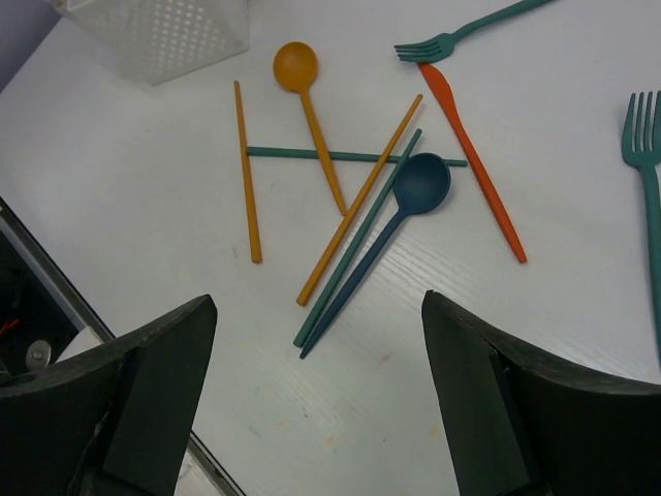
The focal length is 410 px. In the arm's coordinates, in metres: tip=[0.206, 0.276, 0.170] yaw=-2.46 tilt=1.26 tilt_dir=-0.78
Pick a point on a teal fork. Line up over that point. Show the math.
Teal fork: pixel (641, 134)
Where the gripper would land: (392, 351)
Gap right in the picture ≈ 0.177 m
Gap up in the picture ≈ 0.131 m
Picture right, in the arm's axes = (cos(yaw), sin(yaw)) = (cos(-2.46), sin(-2.46)) = (-0.777, -0.630)
Picture up, in the arm's axes = (-sin(yaw), cos(yaw)) = (0.630, -0.777)
Move = gap right * picture right + gap up * picture up = 0.177 * (-0.777, -0.630) + 0.131 * (0.630, -0.777) = (-0.055, -0.213) m
Goal = tip + move = (0.206, 0.276) + (-0.055, -0.213) = (0.151, 0.063) m
Distance to move = sqrt((-0.055)^2 + (-0.213)^2) = 0.220 m
Lined up to begin with (within 0.02 m)? 0.220 >= 0.02, so no
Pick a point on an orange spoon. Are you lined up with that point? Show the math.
Orange spoon: pixel (294, 62)
Where the gripper would land: (392, 351)
Gap right in the picture ≈ -0.066 m
Gap up in the picture ≈ 0.250 m
Picture right, in the arm's axes = (cos(yaw), sin(yaw)) = (cos(-2.46), sin(-2.46)) = (-0.777, -0.630)
Picture up, in the arm's axes = (-sin(yaw), cos(yaw)) = (0.630, -0.777)
Move = gap right * picture right + gap up * picture up = -0.066 * (-0.777, -0.630) + 0.250 * (0.630, -0.777) = (0.209, -0.153) m
Goal = tip + move = (0.206, 0.276) + (0.209, -0.153) = (0.415, 0.123) m
Distance to move = sqrt(0.209^2 + (-0.153)^2) = 0.259 m
Lined up (within 0.02 m)? 0.259 >= 0.02, so no
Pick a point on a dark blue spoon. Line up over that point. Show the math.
Dark blue spoon: pixel (423, 180)
Where the gripper would land: (392, 351)
Gap right in the picture ≈ 0.034 m
Gap up in the picture ≈ 0.118 m
Picture right, in the arm's axes = (cos(yaw), sin(yaw)) = (cos(-2.46), sin(-2.46)) = (-0.777, -0.630)
Picture up, in the arm's axes = (-sin(yaw), cos(yaw)) = (0.630, -0.777)
Move = gap right * picture right + gap up * picture up = 0.034 * (-0.777, -0.630) + 0.118 * (0.630, -0.777) = (0.048, -0.113) m
Goal = tip + move = (0.206, 0.276) + (0.048, -0.113) = (0.254, 0.163) m
Distance to move = sqrt(0.048^2 + (-0.113)^2) = 0.123 m
Lined up to begin with (within 0.02 m)? 0.123 >= 0.02, so no
